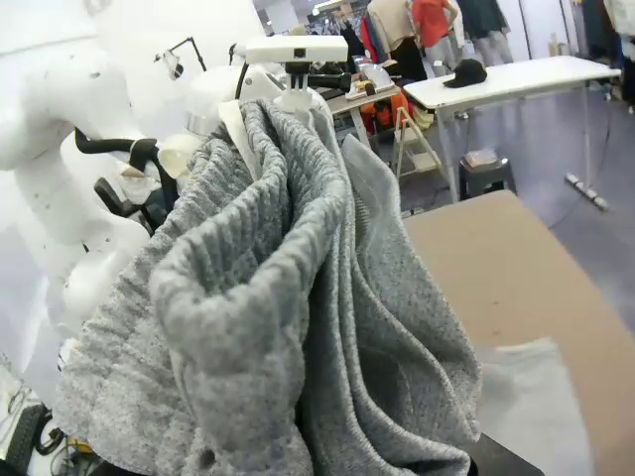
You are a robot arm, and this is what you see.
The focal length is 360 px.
The surface at column 538, row 369 has a depth from the camera of 0.38 m.
The surface at column 608, row 97 has a depth from the camera of 2.77 m.
The surface at column 534, row 29 has a depth from the camera of 3.75 m.
The surface at column 581, row 135 has a depth from the camera of 2.40 m.
The surface at column 571, row 454 has a depth from the camera of 0.27 m.
The surface at column 549, row 132 has a depth from the camera of 2.64 m.
The camera's distance to the surface at column 609, row 175 comes out to 1.87 m.
